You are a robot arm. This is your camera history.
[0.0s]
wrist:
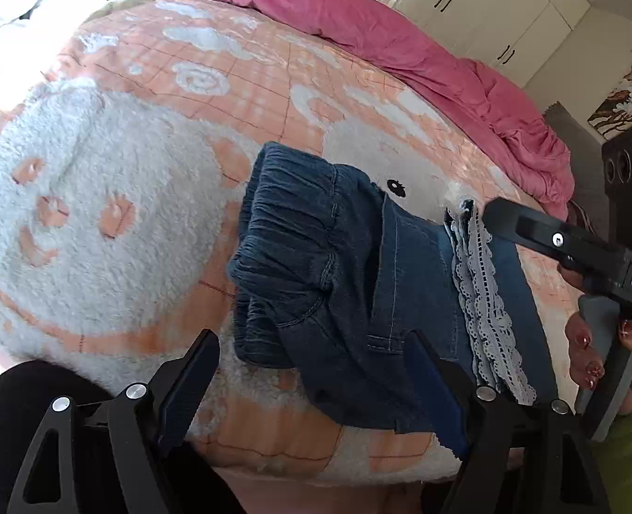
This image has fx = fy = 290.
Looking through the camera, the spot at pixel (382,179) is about 28.8 cm away.
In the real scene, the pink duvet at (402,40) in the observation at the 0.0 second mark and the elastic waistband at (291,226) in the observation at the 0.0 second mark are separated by 88.1 cm, point to point.
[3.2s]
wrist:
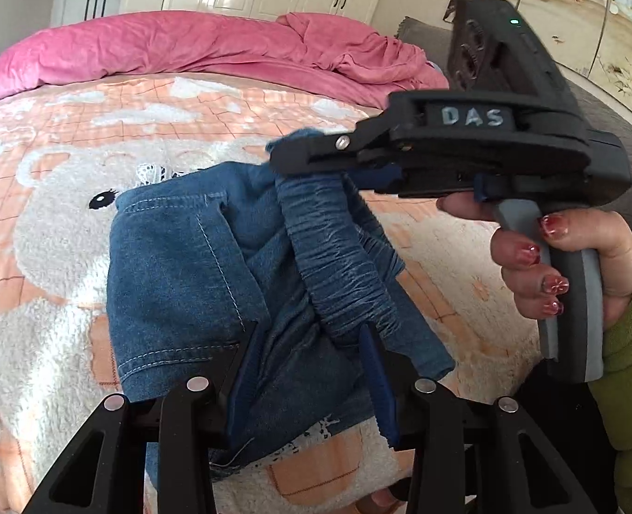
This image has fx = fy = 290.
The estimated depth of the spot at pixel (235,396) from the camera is 7.3 cm.
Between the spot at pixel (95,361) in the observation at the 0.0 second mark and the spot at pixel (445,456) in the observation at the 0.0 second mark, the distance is 23.7 cm.
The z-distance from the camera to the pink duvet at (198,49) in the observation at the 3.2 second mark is 59.6 cm.
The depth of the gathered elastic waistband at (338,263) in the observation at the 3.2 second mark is 12.9 cm.
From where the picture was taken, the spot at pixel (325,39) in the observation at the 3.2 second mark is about 74.6 cm away.
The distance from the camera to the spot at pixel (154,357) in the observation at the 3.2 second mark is 9.8 cm.
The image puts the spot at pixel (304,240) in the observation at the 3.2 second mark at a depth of 13.1 cm.
